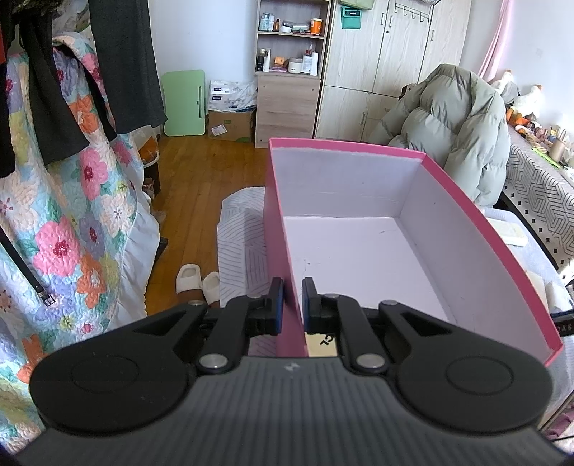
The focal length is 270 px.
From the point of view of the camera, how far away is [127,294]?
0.828 m

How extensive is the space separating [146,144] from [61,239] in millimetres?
976

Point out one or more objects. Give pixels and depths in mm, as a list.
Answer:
- box (340,186): 327 mm

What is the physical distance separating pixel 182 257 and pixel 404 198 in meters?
1.077

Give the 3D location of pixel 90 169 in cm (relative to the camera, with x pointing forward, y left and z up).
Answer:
(69.5, 65.7, 17.3)

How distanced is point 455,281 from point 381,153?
0.174m

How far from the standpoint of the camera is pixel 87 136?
0.657m

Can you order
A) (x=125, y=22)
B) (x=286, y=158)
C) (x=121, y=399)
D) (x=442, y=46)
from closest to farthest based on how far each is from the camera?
(x=121, y=399)
(x=286, y=158)
(x=125, y=22)
(x=442, y=46)

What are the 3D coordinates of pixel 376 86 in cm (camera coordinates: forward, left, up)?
(175.9, -66.0, 102.3)

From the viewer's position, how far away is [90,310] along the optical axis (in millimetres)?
597

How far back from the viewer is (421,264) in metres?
0.311

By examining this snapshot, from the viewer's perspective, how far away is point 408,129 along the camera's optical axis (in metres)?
1.044

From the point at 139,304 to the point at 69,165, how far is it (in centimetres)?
58.8

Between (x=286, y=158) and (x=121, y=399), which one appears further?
(x=286, y=158)

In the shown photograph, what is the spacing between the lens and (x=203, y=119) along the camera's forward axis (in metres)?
2.119

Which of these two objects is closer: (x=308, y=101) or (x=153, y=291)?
(x=153, y=291)

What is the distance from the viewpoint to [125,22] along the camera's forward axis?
0.471 meters

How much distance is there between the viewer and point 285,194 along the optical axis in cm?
32.4
